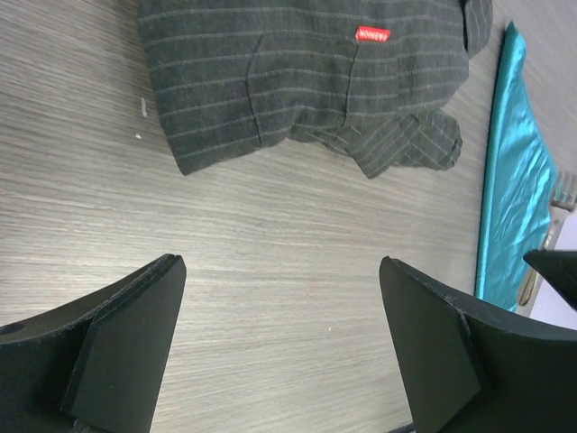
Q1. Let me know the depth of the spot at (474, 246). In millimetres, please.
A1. approximately 522 mm

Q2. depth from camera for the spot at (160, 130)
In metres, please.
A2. approximately 0.223 m

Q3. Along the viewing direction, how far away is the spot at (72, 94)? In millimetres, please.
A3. approximately 191 mm

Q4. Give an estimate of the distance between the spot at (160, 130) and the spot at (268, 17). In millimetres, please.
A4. approximately 94 mm

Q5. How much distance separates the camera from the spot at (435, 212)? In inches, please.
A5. approximately 17.1 in

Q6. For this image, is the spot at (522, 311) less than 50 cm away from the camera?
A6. no

